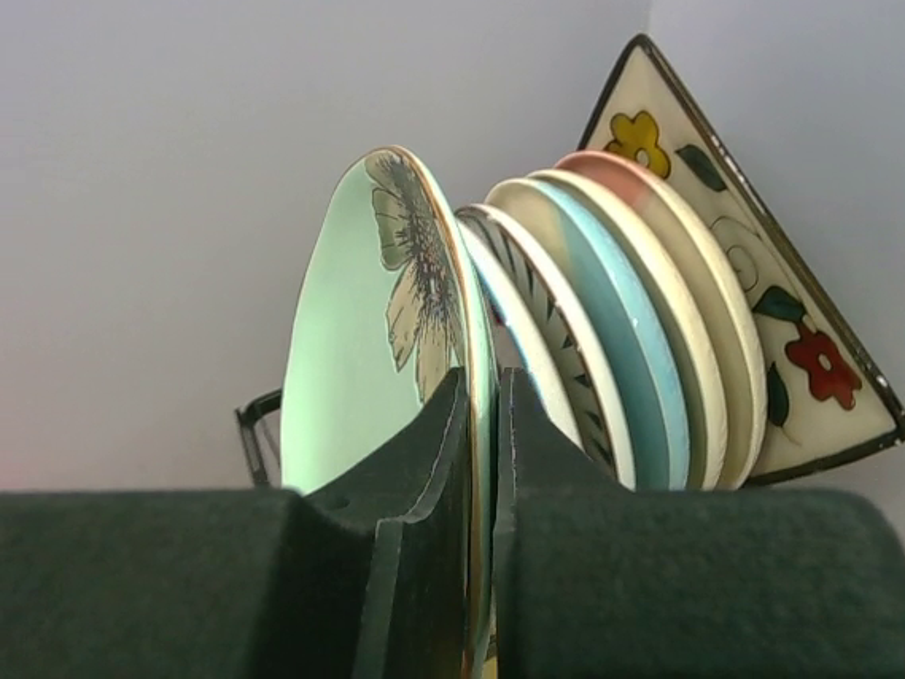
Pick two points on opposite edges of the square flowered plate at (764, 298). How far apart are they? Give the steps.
Real size ≈ 21.3 cm
Opposite edges: (624, 48), (837, 464)
Size in pixels = √((837 - 624)² + (464 - 48)²) = 467 px
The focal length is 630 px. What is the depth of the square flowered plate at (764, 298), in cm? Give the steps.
Distance = focal length × real size / size in pixels = 630 × 21.3 / 467 = 28.7 cm
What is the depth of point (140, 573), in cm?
3.1
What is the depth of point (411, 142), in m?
0.388
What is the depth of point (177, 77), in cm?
30.9
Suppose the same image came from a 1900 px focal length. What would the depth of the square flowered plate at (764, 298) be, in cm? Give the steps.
Distance = focal length × real size / size in pixels = 1900 × 21.3 / 467 = 86.7 cm
